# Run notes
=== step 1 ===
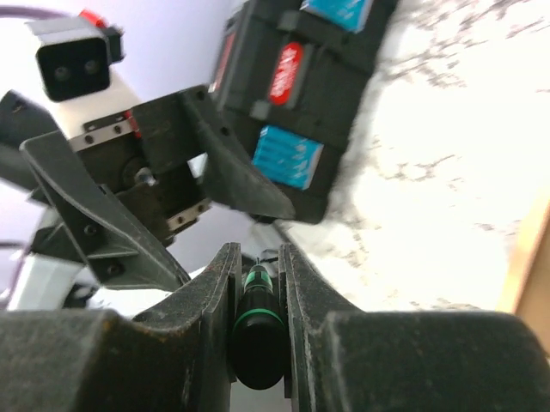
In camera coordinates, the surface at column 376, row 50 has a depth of 50.3 centimetres.
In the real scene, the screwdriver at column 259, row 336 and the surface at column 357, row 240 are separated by 38.6 centimetres, point to point.
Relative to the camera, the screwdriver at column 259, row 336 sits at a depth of 8.7 centimetres.
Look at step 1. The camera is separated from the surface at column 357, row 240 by 45.6 centimetres.
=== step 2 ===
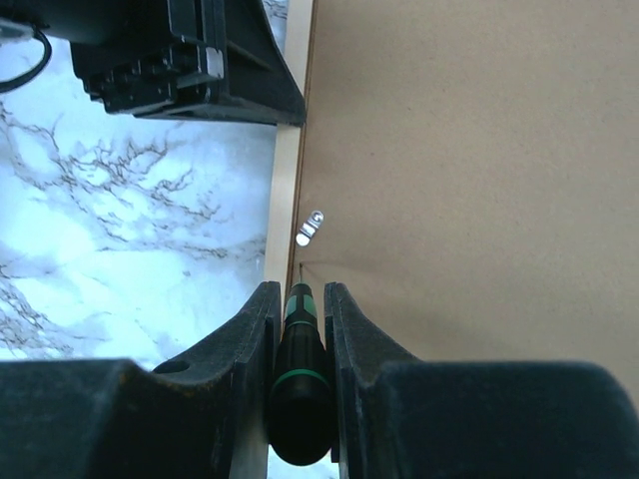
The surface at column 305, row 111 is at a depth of 21.9 centimetres.
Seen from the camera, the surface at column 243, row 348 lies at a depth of 8.4 centimetres.
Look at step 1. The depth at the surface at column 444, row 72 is 38.5 centimetres.
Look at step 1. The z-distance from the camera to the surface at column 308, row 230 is 57.4 centimetres.
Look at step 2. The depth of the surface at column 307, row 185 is 23.5 centimetres.
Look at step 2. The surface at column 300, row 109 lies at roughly 21.2 centimetres from the camera.
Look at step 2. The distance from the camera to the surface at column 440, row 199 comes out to 21.8 centimetres.
